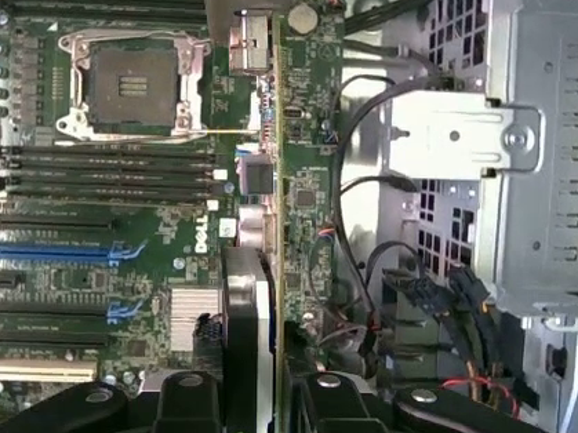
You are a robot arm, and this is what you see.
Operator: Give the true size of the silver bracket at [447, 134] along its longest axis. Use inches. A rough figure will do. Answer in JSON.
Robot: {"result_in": 3}
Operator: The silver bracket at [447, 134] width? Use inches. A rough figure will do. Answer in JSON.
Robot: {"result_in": 2}
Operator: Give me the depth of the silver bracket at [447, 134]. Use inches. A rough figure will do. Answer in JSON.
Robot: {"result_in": 12}
